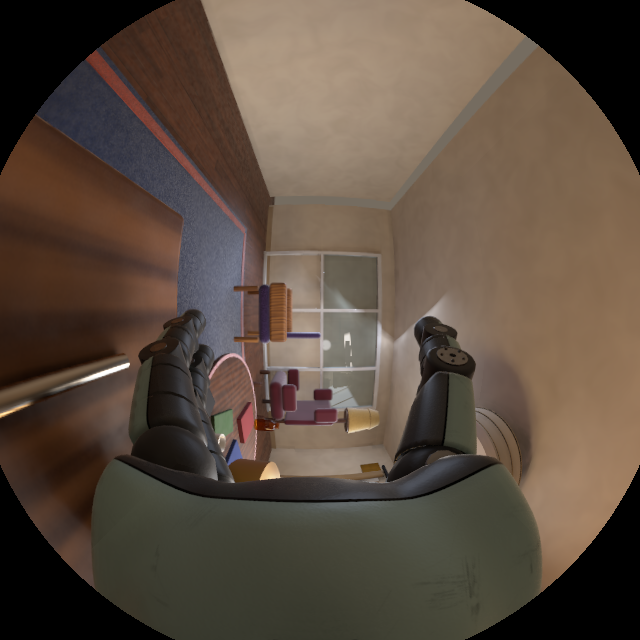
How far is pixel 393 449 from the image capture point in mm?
3758

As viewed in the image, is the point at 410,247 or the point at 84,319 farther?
the point at 410,247

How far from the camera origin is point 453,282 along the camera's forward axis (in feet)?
7.329

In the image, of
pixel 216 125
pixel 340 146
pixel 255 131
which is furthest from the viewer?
pixel 340 146

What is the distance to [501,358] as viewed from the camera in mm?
1432

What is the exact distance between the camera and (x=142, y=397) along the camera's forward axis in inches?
1.87

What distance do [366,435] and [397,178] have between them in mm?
5506

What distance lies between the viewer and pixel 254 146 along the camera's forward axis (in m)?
2.336

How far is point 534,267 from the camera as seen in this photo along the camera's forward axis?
1022 mm

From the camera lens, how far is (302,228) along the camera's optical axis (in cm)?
406.7

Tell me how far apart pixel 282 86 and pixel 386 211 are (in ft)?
11.223

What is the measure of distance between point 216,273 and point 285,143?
2.285 meters

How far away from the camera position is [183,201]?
110.8 centimetres

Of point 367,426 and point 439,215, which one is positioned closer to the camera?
point 439,215

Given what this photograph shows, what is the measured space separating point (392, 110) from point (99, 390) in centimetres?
317.9

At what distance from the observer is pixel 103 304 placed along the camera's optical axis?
8.6 centimetres

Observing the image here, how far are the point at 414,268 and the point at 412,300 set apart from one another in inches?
21.84

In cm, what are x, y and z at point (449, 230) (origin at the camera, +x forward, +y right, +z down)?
(219.0, 165.7, -114.5)

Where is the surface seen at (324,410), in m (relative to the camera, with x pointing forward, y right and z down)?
(3.004, 0.068, 1.369)

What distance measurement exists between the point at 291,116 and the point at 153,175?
2.141 meters

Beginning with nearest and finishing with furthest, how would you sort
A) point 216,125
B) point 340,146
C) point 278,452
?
point 216,125 < point 340,146 < point 278,452

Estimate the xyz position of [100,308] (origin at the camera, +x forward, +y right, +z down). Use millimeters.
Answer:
(84, -142, -7)
